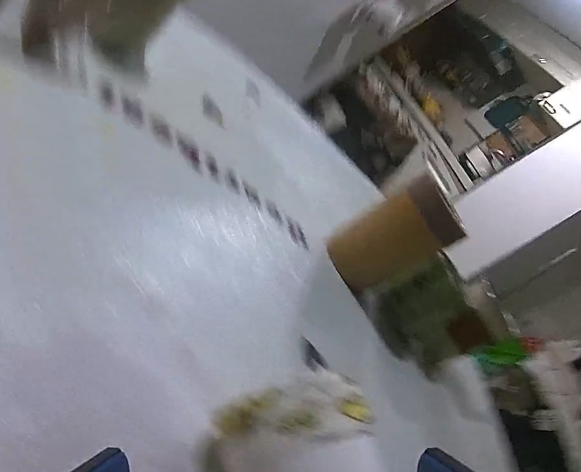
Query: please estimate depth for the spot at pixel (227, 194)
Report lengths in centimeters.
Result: about 35.0 centimeters
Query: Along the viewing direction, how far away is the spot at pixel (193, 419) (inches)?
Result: about 7.6 inches
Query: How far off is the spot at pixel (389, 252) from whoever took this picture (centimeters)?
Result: about 42.5 centimeters
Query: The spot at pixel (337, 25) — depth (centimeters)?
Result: about 120.9 centimeters
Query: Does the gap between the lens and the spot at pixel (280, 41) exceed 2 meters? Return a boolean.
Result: false
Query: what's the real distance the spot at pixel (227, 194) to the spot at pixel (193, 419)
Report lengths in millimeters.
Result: about 192 millimeters
